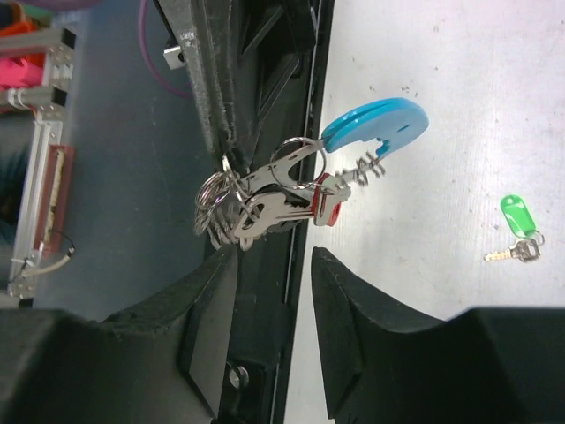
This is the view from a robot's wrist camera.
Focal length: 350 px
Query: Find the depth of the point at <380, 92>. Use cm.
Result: It's 45.5 centimeters away.
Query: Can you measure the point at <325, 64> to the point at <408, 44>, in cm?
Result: Close to 11.1 centimeters.
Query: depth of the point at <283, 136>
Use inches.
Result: Estimated at 19.7 inches.
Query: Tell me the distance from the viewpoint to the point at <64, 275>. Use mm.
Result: Depth: 642 millimeters.
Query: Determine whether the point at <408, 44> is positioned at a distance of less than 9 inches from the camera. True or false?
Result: False.
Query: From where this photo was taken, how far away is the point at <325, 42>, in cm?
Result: Around 49.4 centimeters.
